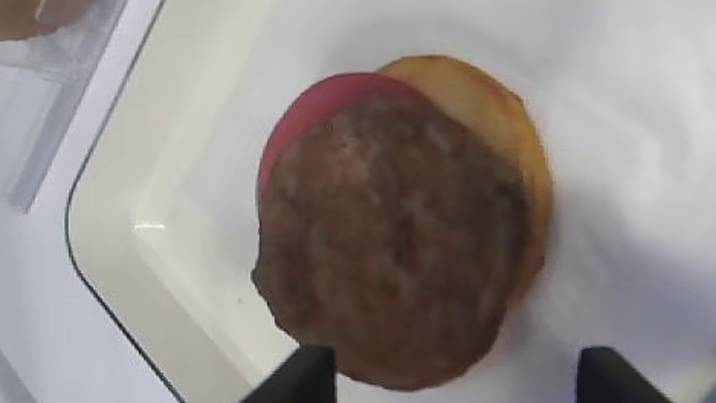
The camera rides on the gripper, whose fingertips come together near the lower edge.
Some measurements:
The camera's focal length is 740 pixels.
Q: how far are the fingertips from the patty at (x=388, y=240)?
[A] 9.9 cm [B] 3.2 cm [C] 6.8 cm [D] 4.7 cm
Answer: [A] 9.9 cm
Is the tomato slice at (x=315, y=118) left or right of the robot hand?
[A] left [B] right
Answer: [A] left
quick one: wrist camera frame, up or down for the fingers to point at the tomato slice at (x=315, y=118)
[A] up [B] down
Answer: [A] up
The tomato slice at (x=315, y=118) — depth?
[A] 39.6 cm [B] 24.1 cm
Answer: [B] 24.1 cm
